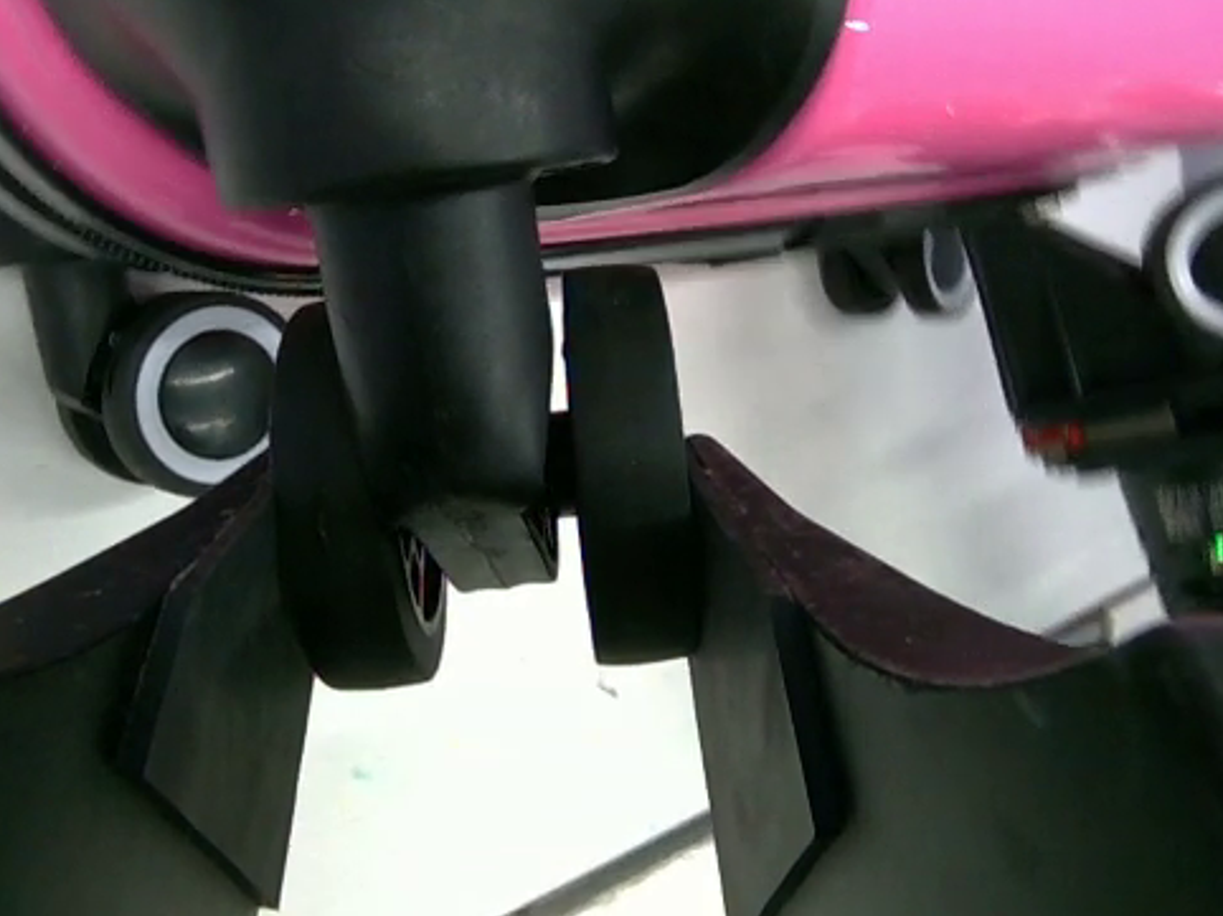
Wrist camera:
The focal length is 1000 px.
- Grasp planning: width of the black double caster wheel? [millimetres] Leave out the unit.
= 13
- Okay, and how long is the black double caster wheel? [millimetres] Leave out the unit.
= 50
